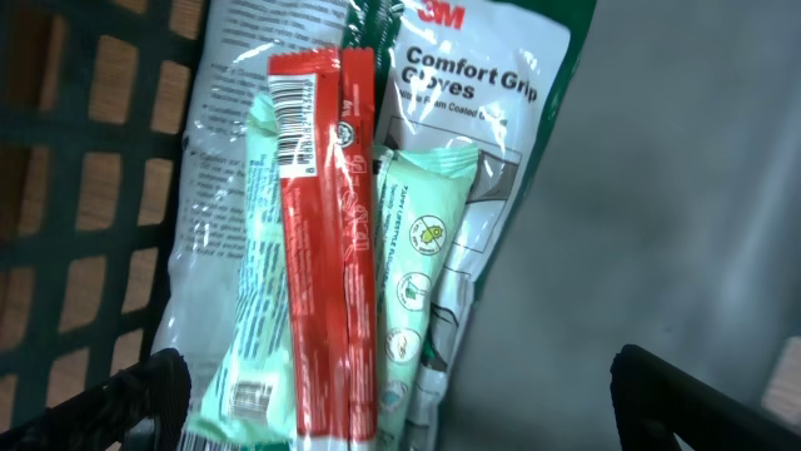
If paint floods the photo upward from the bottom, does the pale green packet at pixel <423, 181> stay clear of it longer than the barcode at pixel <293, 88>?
no
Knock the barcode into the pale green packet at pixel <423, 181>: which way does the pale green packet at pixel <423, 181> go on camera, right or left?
right
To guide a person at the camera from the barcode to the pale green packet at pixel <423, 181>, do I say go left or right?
right
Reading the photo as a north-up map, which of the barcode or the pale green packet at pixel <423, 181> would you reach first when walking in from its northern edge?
the barcode
